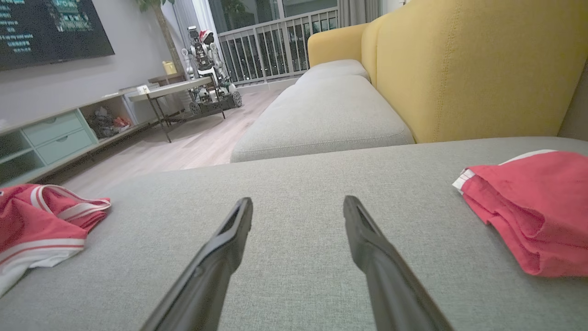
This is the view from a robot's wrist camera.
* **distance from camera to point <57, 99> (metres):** 1.94
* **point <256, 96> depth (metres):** 3.54
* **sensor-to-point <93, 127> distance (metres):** 2.12
